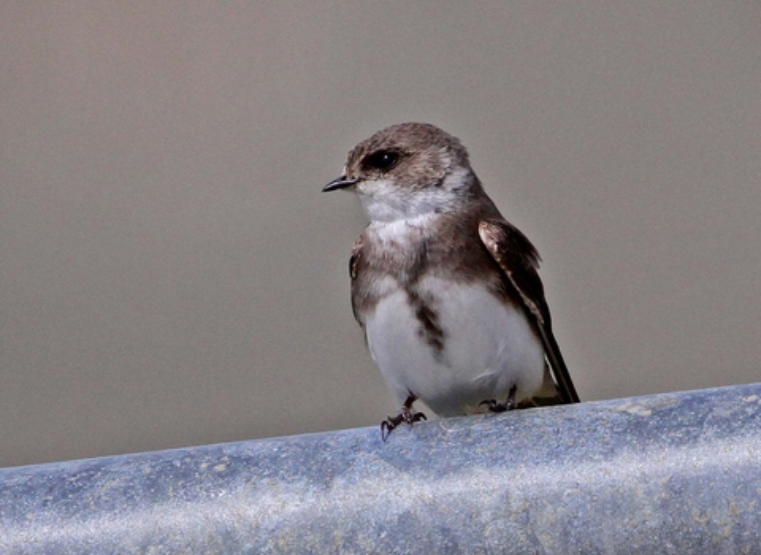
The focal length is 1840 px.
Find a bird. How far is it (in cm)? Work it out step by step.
Position in the image: (446, 284)
Edge pixels: (382, 129), (500, 411)
Span in the image = sqrt((500 - 382)**2 + (411 - 129)**2) = 306 px
Actual span ~ 9.3 cm
Depth = focal length * actual span / span in the image = 1840 * 9.3 / 306 = 55.9 cm
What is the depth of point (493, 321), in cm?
55.2
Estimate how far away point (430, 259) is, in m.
0.55
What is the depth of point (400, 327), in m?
0.55
